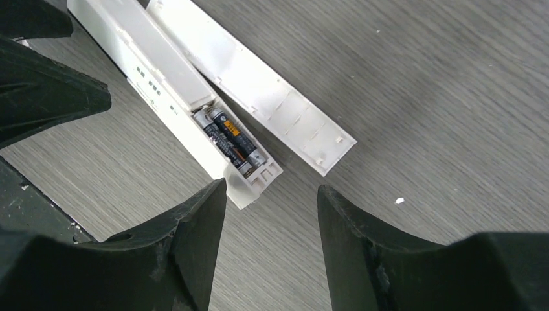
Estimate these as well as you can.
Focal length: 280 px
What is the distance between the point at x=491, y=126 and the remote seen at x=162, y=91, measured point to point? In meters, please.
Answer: roughly 0.175 meters
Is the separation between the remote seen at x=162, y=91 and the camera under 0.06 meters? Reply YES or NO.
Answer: NO
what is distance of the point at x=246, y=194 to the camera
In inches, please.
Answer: roughly 6.1 inches
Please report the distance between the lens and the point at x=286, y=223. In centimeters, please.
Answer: roughly 18.8 centimeters
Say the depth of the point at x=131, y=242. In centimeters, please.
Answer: roughly 6.6 centimeters
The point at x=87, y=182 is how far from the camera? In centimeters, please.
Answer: roughly 22.0 centimeters
